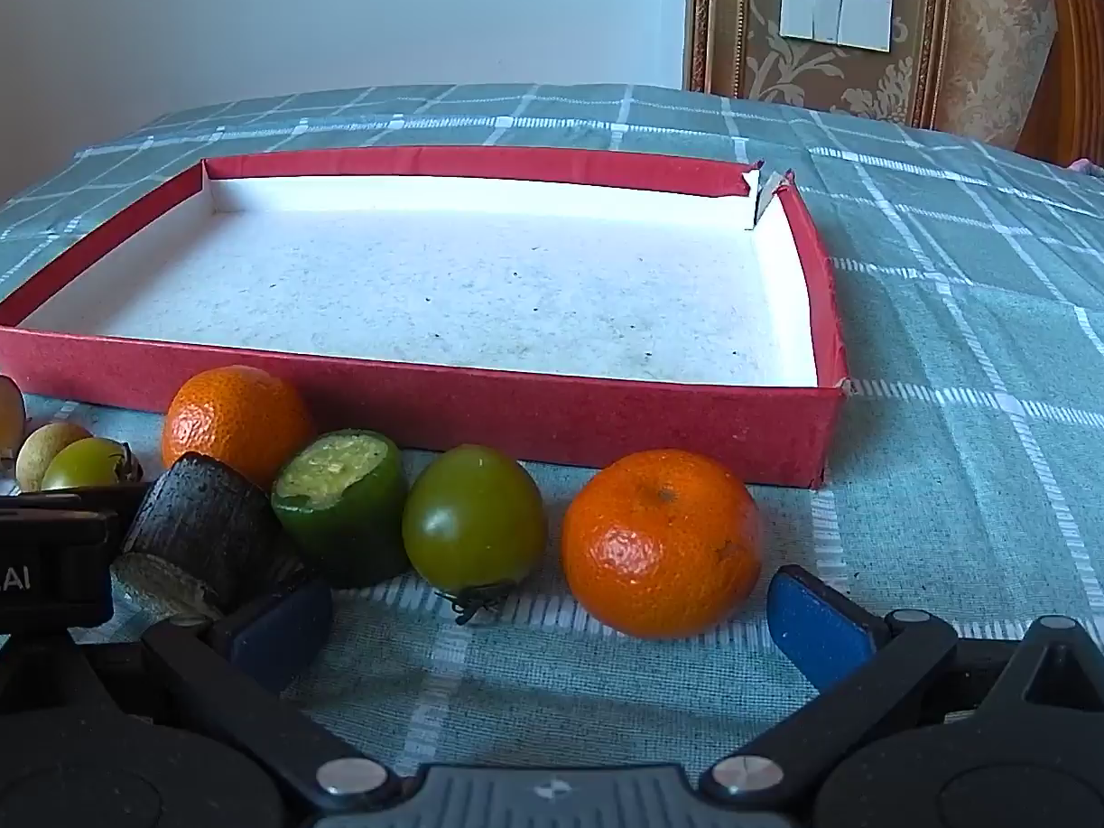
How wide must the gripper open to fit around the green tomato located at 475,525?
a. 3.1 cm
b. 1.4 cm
a
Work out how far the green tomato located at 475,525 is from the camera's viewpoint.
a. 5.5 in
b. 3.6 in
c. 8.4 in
a
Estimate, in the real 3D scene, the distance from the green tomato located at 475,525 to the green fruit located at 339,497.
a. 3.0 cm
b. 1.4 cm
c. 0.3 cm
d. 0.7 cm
a
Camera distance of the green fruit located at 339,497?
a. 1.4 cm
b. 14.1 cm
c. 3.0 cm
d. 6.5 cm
b
